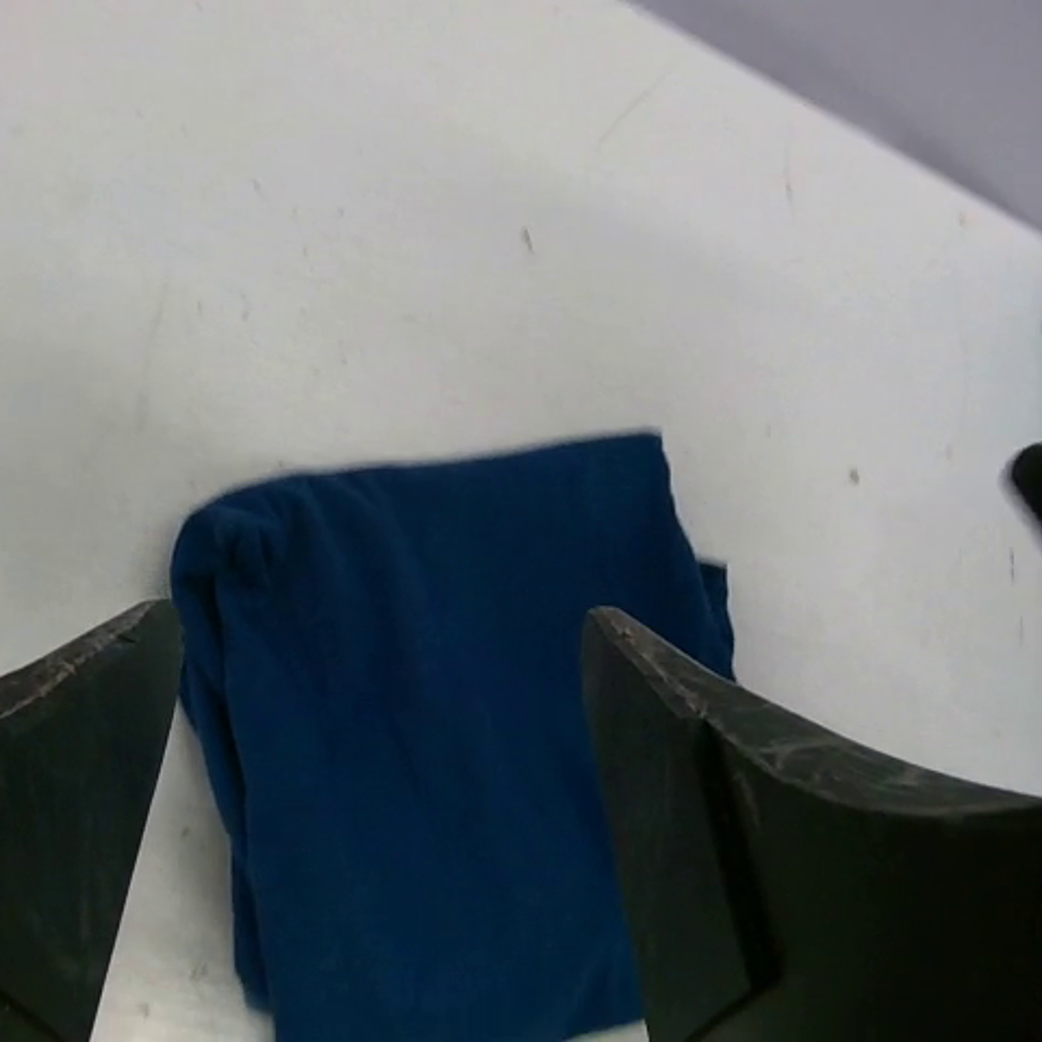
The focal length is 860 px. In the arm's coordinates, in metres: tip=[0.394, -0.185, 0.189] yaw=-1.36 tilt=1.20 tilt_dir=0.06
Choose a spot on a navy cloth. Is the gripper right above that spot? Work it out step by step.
Navy cloth: pixel (383, 619)
Going straight down, the gripper lands at: (229, 695)
Offset right in the image ≈ 0.055 m
Offset up in the image ≈ 0.030 m
Image right, in the arm's axes = (cos(yaw), sin(yaw)) = (cos(-1.36), sin(-1.36)) = (0.209, -0.978)
Image up, in the arm's axes = (-sin(yaw), cos(yaw)) = (0.978, 0.209)
Move = offset right * image right + offset up * image up = 0.055 * (0.209, -0.978) + 0.030 * (0.978, 0.209) = (0.041, -0.048) m
New position = tip + move = (0.394, -0.185) + (0.041, -0.048) = (0.435, -0.233) m
Distance to move = sqrt(0.041^2 + (-0.048)^2) = 0.063 m
Lined up (within 0.02 m)? 0.063 >= 0.02, so no
